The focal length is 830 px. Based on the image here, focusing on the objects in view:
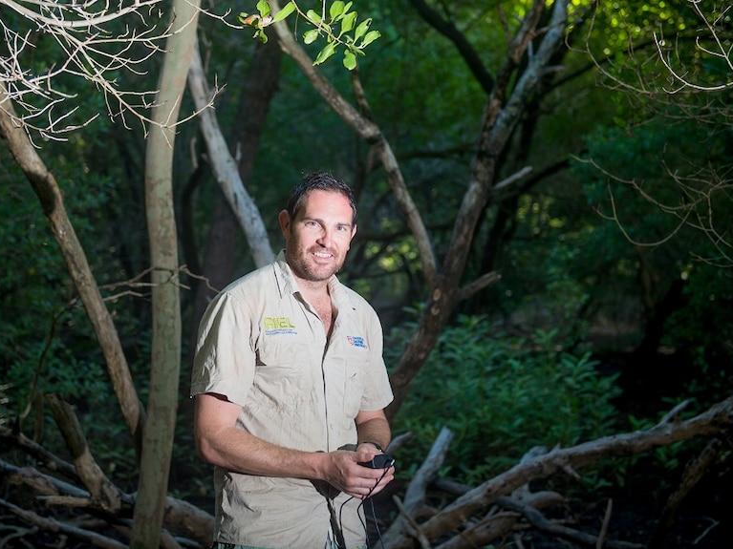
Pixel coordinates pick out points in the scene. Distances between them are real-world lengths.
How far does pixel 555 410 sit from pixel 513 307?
5.48 metres

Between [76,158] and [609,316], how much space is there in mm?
9212

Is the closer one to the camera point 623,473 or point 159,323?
point 159,323

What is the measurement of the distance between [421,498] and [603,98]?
27.3ft

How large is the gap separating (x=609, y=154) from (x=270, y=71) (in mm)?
3661

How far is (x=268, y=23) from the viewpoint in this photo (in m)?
2.64

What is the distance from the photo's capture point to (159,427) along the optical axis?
12.4 feet

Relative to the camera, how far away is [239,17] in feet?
9.52

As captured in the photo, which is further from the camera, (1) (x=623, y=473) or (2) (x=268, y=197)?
(2) (x=268, y=197)

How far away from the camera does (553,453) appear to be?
15.1 feet

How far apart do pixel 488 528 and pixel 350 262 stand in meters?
7.64

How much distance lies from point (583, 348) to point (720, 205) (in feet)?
10.2

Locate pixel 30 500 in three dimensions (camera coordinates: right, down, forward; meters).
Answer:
(-2.46, 1.66, 6.07)

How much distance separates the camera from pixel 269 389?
267 cm

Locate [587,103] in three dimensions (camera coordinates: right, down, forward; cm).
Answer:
(320, -248, 1194)

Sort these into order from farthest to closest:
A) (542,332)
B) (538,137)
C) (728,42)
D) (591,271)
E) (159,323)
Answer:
(538,137) > (591,271) > (542,332) > (728,42) > (159,323)

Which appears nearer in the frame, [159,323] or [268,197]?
[159,323]

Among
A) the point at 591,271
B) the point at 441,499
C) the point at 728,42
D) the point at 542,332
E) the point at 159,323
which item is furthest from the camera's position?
the point at 591,271

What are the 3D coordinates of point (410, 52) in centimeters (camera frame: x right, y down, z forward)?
(62, -315, 1166)

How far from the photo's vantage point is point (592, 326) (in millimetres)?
13379

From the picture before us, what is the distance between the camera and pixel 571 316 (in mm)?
9358

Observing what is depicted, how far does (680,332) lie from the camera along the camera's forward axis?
6.98 meters

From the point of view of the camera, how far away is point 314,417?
2699mm
